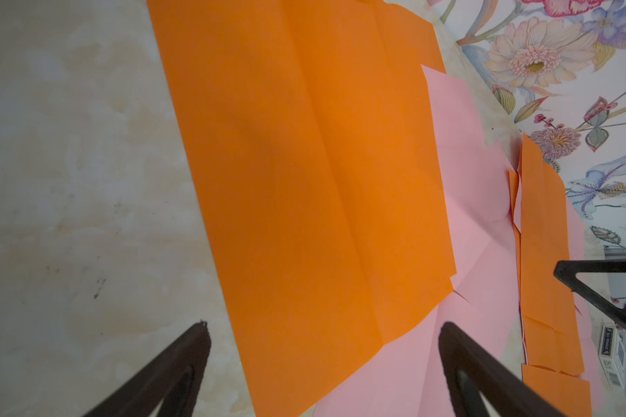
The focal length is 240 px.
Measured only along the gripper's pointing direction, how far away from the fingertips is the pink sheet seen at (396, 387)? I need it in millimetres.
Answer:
48 millimetres.
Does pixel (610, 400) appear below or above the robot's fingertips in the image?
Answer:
Below.
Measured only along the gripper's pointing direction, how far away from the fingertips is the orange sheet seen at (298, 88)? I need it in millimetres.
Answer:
156 millimetres.
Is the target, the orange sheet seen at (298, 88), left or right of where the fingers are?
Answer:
Left.
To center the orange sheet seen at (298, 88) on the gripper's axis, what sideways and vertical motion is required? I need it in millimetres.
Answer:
22 millimetres to the left; 81 millimetres up.
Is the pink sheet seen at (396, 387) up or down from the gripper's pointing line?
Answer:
Down.
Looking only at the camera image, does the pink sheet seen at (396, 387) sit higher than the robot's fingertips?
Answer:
No.
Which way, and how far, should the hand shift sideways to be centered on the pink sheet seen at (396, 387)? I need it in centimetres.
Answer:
6.0 centimetres to the right.
